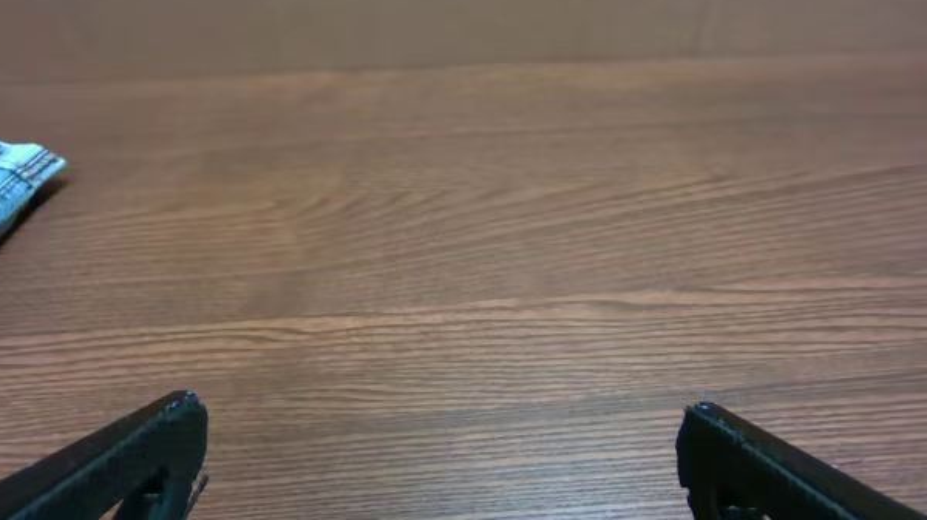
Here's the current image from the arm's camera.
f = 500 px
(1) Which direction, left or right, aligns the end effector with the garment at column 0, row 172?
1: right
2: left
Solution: 2
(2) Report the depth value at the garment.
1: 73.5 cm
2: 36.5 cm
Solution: 2
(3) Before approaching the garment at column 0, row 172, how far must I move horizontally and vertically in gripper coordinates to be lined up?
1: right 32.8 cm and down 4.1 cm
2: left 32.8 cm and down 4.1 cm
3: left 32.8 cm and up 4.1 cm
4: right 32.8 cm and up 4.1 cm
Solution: 2
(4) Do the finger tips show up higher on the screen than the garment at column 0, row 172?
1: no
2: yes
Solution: 1
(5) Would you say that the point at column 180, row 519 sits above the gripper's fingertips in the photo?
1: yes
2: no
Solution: 2
